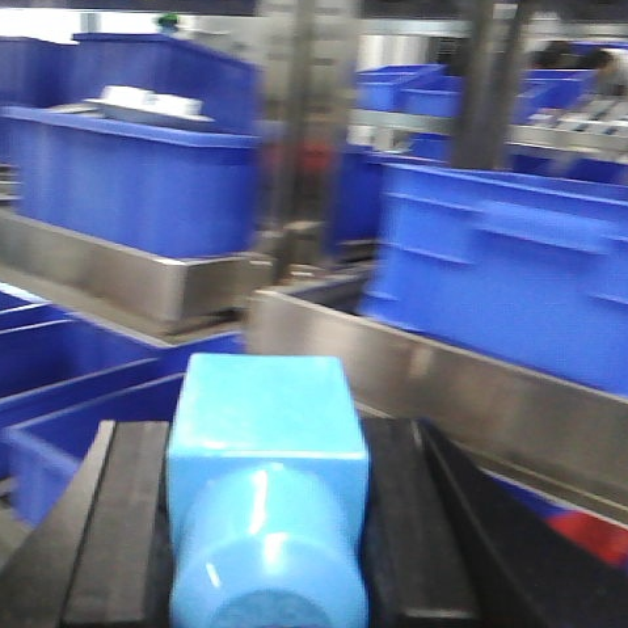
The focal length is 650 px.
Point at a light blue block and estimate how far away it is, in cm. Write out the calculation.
Position in the image: (269, 460)
Opposite edges: (167, 491), (366, 491)
Size in pixels = 366 - 167 = 199 px
True size ≈ 3.0 cm
Distance from the camera = focal length · true size / size in pixels = 650 · 3.0 / 199 = 9.8 cm
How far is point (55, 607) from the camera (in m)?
0.074
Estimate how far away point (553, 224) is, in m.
0.564
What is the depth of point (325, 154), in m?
0.840
